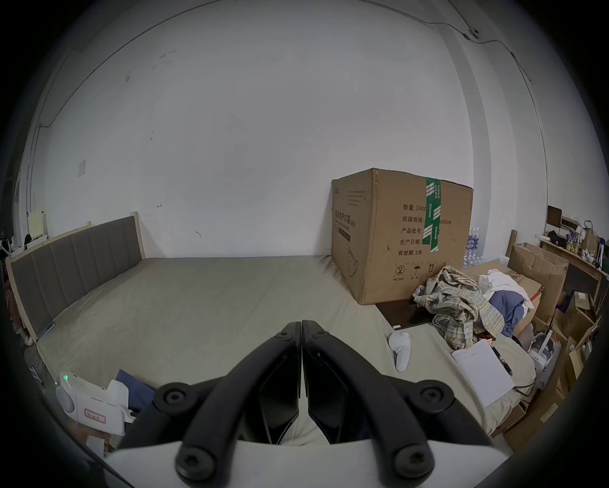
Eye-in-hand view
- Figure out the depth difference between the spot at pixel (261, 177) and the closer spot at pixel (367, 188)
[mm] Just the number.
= 486
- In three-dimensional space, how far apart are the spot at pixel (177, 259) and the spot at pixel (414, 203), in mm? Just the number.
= 1434
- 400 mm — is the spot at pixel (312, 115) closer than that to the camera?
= no
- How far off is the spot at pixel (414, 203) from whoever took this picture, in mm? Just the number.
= 553
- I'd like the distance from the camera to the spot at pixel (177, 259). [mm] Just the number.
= 1093
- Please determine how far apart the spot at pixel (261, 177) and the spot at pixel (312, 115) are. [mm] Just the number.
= 528
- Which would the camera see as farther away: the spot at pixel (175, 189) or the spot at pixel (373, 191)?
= spot at pixel (175, 189)
